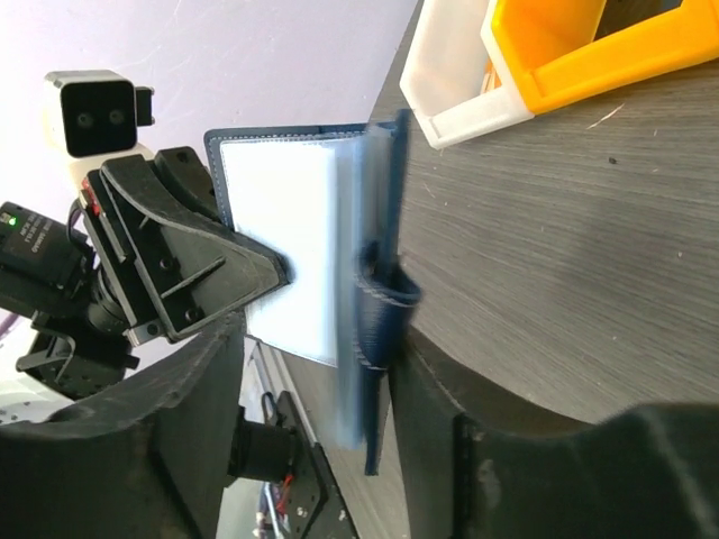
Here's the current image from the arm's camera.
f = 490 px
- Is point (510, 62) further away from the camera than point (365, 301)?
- yes
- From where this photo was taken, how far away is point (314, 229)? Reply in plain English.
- Seen from the camera, point (314, 229) lies at a depth of 19.7cm.
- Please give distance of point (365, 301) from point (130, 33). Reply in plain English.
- The actual distance between point (365, 301) and point (130, 33) is close to 67.2cm.
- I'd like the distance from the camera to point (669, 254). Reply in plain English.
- Point (669, 254) lies at roughly 25.9cm from the camera.
